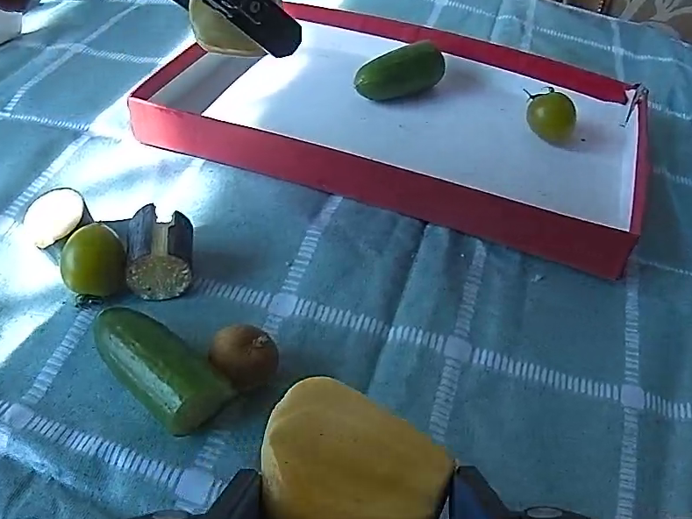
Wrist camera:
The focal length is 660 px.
[request] If a line-scan sensor read this frame column by column starting from the left edge, which would it capture first, the smooth yellow fruit chunk or the cut cucumber?
[reply] The cut cucumber.
[request] Listing the smooth yellow fruit chunk and the kiwi by position from left to right, someone accidentally reversed the order. Which ended up first, the smooth yellow fruit chunk or the kiwi?
[reply] The smooth yellow fruit chunk.
[request] Suppose a sound pulse were emitted from the camera. Which would it hit sooner, the smooth yellow fruit chunk or the kiwi?
[reply] The smooth yellow fruit chunk.
[request] Sorting the smooth yellow fruit chunk and the green tomato at <93, 259> by pixel row counted from the top, smallest first, which ends up first in the list: the smooth yellow fruit chunk or the green tomato at <93, 259>?
[reply] The green tomato.
[request] Trimming one side off the image so that the green tomato at <93, 259> stays in, which side goes, the right or left?
[reply] Right.
[request] Looking from the camera, should the label 'the green tomato at <93, 259> is on the left of the kiwi' be rejected?
[reply] No.
